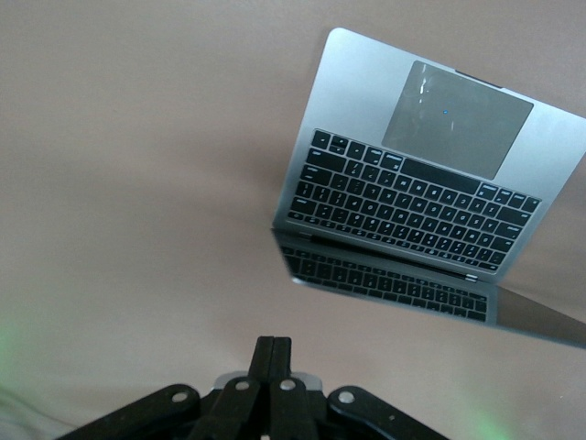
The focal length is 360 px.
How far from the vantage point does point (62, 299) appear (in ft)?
1.40

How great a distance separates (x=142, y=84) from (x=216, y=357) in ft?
1.13

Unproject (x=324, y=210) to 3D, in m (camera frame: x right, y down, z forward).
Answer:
(0.032, -0.015, 0.390)

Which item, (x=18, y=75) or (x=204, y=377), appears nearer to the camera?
(x=18, y=75)

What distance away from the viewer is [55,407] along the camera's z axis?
0.51m

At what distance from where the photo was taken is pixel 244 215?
0.39 metres

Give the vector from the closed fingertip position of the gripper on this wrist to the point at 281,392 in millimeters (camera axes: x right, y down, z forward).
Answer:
(6, -8, -51)

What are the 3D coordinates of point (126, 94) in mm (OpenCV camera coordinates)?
(-160, -122, 334)

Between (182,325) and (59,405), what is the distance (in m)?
0.24

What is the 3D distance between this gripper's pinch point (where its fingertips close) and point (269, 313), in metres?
0.29

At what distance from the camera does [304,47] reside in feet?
1.07

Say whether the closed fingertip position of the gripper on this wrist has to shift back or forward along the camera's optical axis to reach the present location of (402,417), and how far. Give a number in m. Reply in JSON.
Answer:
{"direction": "back", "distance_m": 0.064}

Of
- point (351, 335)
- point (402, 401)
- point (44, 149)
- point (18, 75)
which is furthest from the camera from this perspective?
point (402, 401)

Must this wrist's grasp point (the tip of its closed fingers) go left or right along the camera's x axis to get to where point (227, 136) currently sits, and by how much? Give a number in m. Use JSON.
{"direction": "left", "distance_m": 0.058}

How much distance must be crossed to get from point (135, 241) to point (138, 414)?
0.33m

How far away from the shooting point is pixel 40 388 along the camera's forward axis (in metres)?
0.49

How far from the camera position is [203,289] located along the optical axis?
0.43 m

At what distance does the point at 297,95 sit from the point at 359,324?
295 millimetres

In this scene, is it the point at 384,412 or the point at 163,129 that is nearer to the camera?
the point at 384,412

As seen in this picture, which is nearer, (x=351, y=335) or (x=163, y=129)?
(x=163, y=129)

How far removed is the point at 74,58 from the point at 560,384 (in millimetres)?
758

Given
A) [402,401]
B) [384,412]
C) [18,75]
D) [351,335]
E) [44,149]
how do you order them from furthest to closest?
[402,401] > [351,335] > [44,149] > [18,75] > [384,412]

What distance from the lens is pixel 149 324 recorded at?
0.45 metres

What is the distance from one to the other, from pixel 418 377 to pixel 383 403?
0.47 m

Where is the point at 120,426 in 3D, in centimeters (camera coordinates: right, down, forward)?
(-4.7, 5.5, 9.5)

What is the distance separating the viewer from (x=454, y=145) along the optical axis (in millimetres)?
365

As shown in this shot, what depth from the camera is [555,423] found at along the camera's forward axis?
0.58 m
